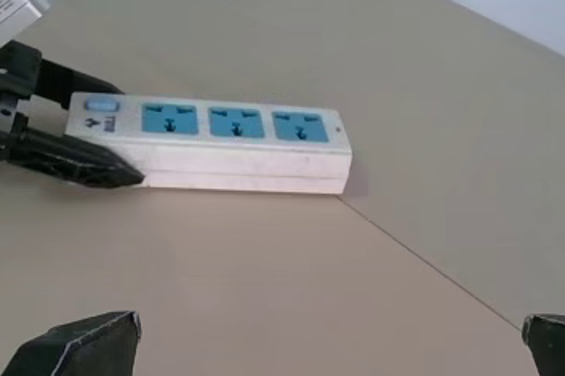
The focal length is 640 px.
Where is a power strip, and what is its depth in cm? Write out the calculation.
Pixel: (186, 143)
Endpoints: (74, 137), (350, 153)
Size in the image = √((350 - 74)² + (153 - 137)²) = 276 px
Real size ≈ 16.3 cm
Depth = focal length · real size / size in the image = 640 · 16.3 / 276 = 37.8 cm
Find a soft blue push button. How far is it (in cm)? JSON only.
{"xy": [96, 103], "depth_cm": 38.3}
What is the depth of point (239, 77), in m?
0.493
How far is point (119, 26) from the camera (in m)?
0.517
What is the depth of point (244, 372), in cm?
29.6
